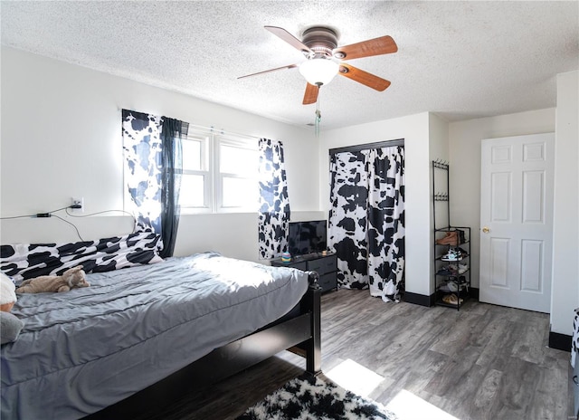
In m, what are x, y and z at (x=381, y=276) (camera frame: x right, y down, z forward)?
(1.27, 0.92, 4.28)

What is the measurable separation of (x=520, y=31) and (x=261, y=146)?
9.15 feet

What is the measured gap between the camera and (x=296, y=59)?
2.46 metres

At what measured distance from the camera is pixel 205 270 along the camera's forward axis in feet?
7.89

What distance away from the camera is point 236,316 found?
1.83 meters

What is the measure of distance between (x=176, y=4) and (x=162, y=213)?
6.01ft

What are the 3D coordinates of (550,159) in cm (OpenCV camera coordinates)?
(303, -58, 359)

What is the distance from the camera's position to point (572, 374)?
7.48 feet

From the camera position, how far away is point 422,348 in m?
2.76

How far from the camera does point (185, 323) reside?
161 centimetres

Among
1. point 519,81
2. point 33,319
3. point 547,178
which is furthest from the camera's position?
point 547,178

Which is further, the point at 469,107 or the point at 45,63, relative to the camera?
the point at 469,107

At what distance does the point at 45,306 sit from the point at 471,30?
3012 mm

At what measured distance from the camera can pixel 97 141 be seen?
2691 mm

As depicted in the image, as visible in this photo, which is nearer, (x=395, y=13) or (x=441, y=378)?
(x=395, y=13)

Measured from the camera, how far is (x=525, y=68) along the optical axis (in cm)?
261

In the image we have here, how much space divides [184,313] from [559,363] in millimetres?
2902

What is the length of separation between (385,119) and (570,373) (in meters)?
3.23

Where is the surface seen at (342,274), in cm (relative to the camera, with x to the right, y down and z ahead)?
(81, 99, 475)

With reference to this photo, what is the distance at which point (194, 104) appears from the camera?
337 centimetres

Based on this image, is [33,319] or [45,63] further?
[45,63]

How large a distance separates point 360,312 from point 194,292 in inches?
95.8

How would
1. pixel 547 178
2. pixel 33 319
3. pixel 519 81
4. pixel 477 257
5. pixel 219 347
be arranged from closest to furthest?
pixel 33 319
pixel 219 347
pixel 519 81
pixel 547 178
pixel 477 257
